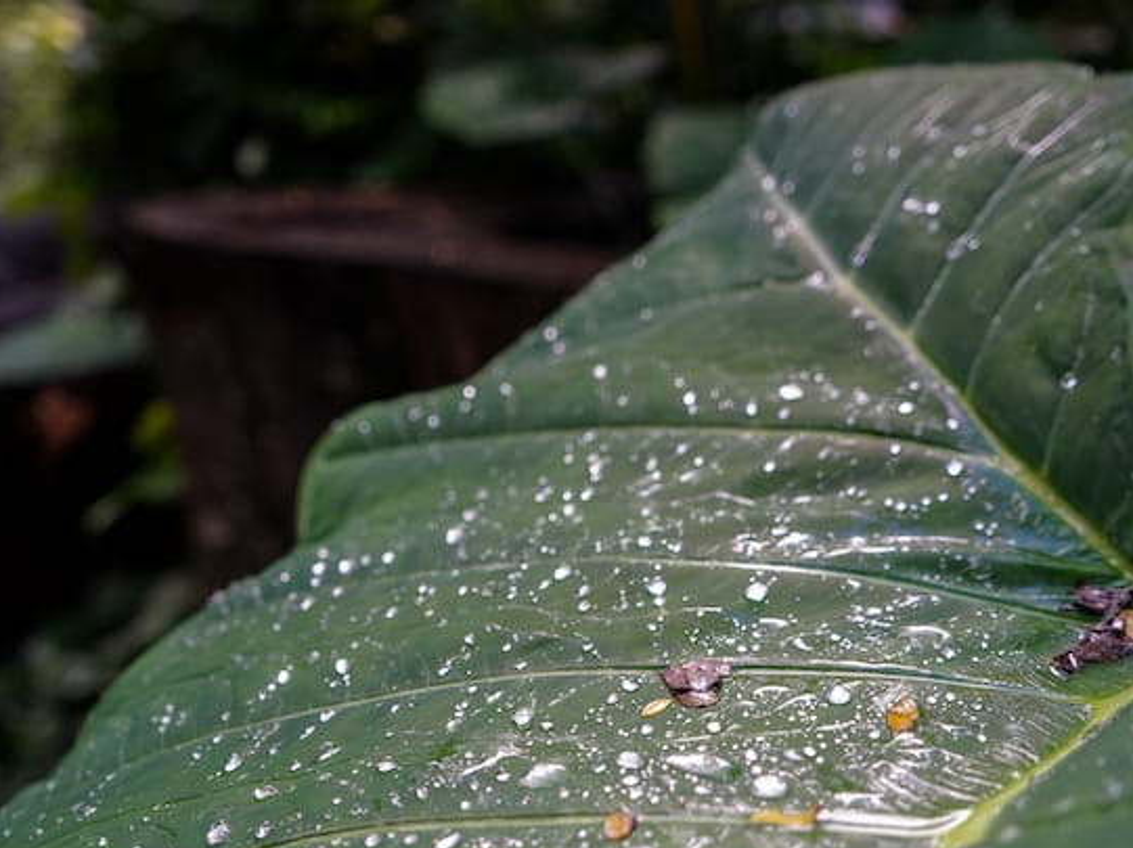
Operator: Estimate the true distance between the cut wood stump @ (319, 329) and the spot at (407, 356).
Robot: I'd say 0.10 m.
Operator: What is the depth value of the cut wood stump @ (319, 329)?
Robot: Close to 1.94 m.
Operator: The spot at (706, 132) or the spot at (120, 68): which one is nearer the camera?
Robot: Should be the spot at (706, 132).
